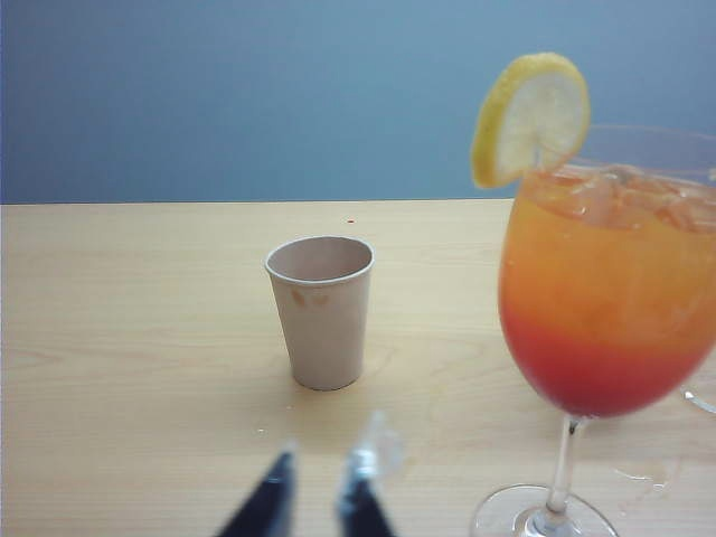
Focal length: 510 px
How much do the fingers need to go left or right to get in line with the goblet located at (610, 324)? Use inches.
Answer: right 3.3in
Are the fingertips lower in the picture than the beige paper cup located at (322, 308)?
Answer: yes
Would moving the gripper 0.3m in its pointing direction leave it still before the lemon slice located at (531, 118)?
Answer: no
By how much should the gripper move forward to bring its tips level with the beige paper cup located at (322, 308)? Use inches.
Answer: 8.1in
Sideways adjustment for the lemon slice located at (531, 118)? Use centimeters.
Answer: right 6.3cm
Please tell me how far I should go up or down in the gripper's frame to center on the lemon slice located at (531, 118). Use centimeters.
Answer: up 4.1cm
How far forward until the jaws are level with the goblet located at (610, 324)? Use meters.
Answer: 0.065m
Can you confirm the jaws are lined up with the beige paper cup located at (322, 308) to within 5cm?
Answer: no
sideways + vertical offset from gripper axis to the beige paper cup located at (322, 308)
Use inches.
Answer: left 0.8in; down 3.9in
